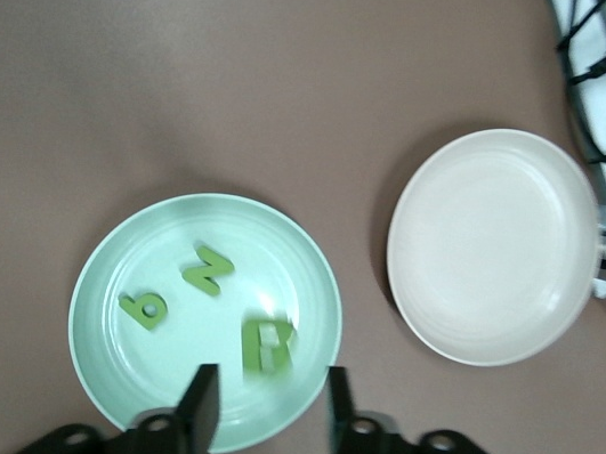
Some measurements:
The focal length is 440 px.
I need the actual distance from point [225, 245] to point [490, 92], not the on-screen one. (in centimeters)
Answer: approx 25.4 cm
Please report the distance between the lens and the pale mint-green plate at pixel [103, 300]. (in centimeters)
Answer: That's 31.2 cm.
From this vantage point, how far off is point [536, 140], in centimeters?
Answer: 36.0 cm, roughly.
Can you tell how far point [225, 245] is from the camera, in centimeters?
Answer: About 33.5 cm.
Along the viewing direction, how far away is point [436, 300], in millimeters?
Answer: Close to 374 mm.
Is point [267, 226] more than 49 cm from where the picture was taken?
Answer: no
